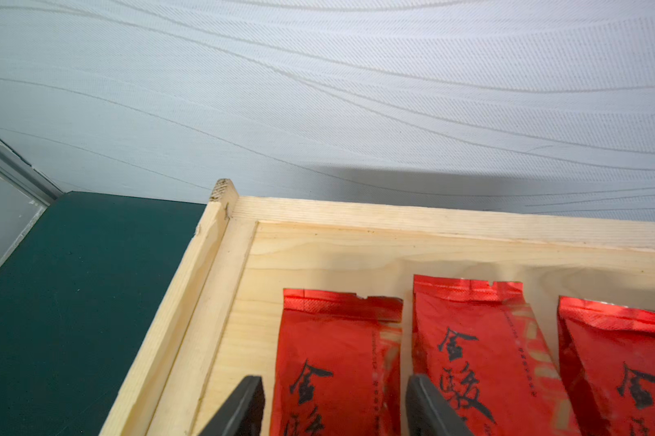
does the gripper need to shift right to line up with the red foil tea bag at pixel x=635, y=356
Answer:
yes
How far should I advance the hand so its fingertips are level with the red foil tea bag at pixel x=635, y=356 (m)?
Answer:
about 0.015 metres
